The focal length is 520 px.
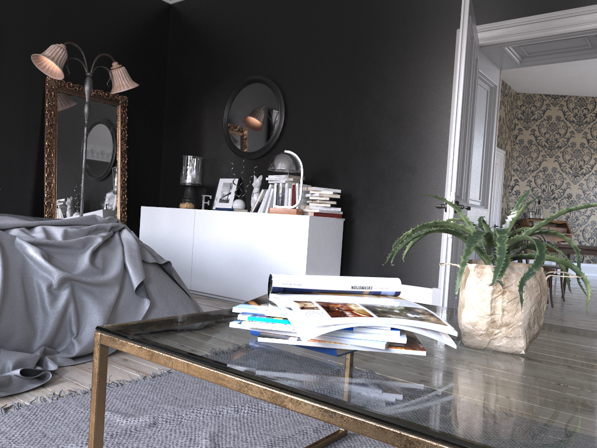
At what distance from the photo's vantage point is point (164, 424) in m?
2.00

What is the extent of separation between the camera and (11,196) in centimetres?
530

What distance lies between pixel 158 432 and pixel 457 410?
1.48m

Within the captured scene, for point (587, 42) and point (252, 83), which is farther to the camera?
point (252, 83)

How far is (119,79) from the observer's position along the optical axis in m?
5.38

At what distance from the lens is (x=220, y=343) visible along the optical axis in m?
1.06

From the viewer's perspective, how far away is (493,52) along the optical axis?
4370 millimetres

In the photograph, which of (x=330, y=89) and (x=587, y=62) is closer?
(x=330, y=89)

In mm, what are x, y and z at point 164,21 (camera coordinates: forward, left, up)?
(6641, 1719, 2728)

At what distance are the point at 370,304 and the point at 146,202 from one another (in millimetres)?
5936

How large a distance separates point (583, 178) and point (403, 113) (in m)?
8.29

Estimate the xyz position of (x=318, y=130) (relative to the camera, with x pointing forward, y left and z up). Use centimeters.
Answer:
(523, -20, 105)

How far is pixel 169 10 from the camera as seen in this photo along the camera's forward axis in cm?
669

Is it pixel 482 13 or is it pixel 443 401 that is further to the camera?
pixel 482 13

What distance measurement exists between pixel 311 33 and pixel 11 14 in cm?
301

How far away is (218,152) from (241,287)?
1915 millimetres

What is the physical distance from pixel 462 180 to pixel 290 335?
3027mm

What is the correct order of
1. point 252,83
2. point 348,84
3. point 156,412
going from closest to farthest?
point 156,412 → point 348,84 → point 252,83

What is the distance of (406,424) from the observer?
695 millimetres

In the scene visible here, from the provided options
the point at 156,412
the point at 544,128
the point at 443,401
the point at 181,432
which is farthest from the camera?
the point at 544,128

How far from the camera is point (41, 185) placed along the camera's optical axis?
218 inches

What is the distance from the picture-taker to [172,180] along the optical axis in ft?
21.7

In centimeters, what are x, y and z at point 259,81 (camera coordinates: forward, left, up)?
(567, 43, 167)
